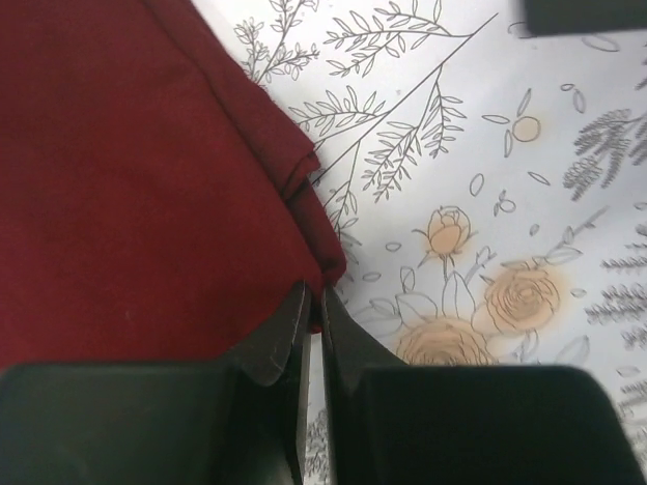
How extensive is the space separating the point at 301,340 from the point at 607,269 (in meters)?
0.121

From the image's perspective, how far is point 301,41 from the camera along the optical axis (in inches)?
6.17

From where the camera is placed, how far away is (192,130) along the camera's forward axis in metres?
0.153

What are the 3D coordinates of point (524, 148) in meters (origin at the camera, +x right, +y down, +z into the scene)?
(0.074, -0.034, 0.149)

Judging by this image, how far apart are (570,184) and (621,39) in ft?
0.162

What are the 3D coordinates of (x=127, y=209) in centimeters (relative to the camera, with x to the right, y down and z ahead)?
(-7.8, -1.3, 15.9)

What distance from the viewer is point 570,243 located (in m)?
0.152

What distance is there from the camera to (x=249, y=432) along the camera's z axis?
49mm

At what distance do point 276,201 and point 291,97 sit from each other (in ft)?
0.143

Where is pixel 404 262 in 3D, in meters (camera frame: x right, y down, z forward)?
(0.033, 0.008, 0.166)

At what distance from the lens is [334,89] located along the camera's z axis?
158 mm

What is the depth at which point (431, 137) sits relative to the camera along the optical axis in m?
0.154

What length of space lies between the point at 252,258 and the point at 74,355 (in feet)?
0.293

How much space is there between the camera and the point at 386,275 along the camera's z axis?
0.168 meters

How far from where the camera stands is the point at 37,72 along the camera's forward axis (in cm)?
15.6

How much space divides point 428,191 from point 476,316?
0.054 m

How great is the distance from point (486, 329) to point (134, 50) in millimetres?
176

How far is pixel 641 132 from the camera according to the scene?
141 mm
